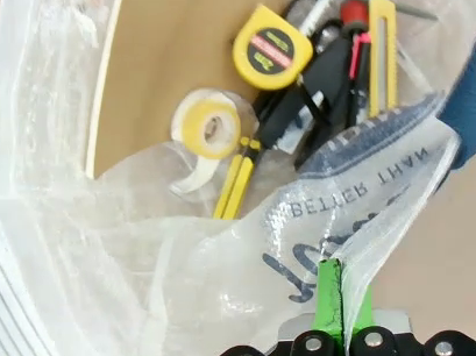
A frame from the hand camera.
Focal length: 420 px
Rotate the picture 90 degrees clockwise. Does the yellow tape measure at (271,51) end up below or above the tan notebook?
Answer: Below.
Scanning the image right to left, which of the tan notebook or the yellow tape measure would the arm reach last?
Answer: The tan notebook.
